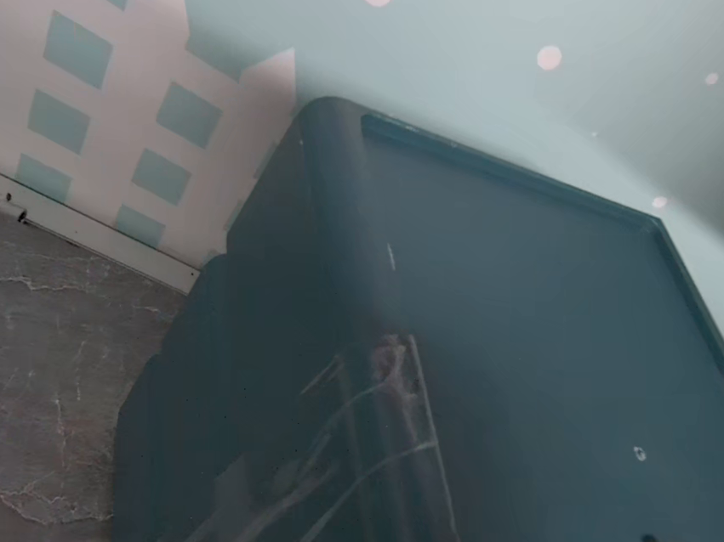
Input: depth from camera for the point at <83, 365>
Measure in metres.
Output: 0.317 m
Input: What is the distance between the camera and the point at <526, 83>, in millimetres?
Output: 289 mm
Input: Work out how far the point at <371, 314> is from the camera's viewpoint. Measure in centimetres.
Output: 13.6 cm
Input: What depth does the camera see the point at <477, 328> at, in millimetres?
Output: 156 mm
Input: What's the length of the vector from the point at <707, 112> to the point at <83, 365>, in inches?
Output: 13.9 in
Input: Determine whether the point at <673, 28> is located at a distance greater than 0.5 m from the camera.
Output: no
